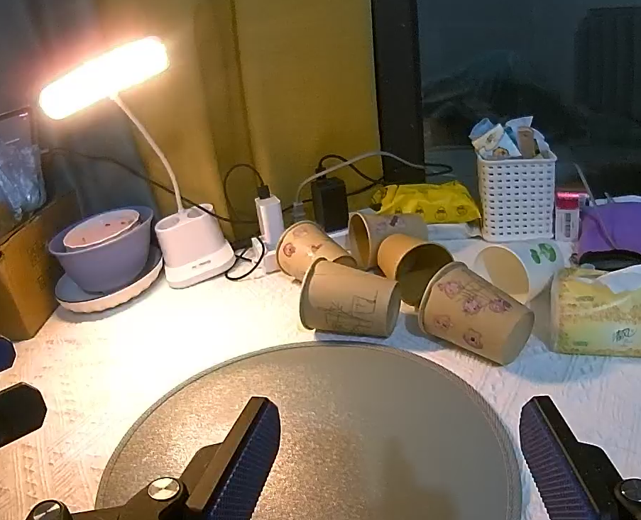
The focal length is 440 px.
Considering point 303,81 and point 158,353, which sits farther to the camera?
point 303,81

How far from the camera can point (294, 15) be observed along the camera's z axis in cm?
51.5

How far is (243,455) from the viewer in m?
0.090

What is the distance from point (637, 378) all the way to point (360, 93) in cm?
48.2

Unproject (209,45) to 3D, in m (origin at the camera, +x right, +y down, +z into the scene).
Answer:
(-0.159, -0.285, 0.529)

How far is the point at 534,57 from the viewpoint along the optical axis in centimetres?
66.5

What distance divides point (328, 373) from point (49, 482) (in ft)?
0.920

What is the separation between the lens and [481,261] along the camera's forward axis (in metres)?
0.423

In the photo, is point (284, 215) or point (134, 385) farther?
point (284, 215)

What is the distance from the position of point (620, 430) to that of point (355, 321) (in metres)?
0.249

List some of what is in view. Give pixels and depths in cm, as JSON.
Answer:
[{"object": "tissue pack", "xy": [615, 311], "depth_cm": 30.3}, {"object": "lit desk lamp", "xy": [103, 79], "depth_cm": 39.5}, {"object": "round grey mat", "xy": [333, 426], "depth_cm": 32.1}, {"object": "white cup", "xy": [515, 265], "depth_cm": 38.7}, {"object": "purple bowl", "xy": [103, 247], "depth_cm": 52.5}, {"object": "white basket", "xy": [515, 196], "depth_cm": 51.8}]

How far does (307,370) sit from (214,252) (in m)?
0.293

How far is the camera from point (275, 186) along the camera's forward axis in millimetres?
624

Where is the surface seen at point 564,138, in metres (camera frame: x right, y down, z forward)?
(0.453, -0.241, 0.721)

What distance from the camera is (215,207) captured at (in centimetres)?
62.5

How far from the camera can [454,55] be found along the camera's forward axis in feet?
2.099

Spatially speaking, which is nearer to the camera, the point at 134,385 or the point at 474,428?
the point at 474,428

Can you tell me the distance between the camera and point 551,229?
525mm
